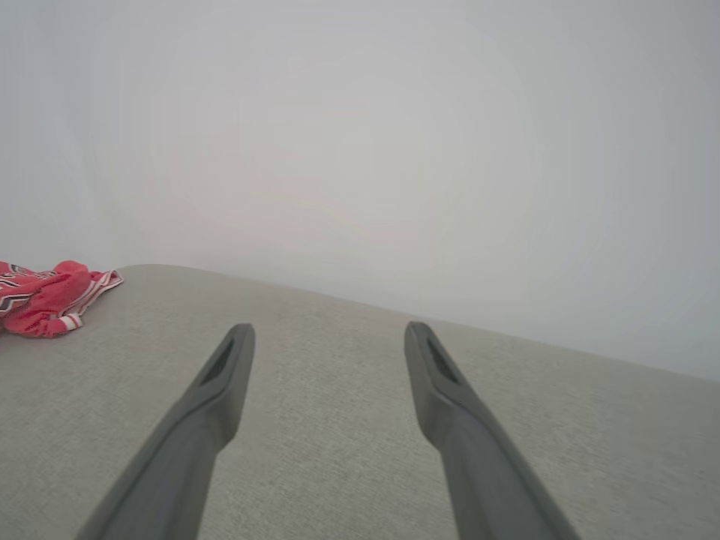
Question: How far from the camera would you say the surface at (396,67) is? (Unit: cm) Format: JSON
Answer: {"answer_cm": 49.8}

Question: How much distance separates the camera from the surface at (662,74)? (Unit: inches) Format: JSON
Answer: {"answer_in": 16.3}

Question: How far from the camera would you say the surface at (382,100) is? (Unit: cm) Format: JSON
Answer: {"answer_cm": 52.0}

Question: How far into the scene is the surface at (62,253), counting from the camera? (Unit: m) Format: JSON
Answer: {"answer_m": 0.879}

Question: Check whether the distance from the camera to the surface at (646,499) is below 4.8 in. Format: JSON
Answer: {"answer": false}

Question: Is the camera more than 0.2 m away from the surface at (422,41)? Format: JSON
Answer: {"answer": true}

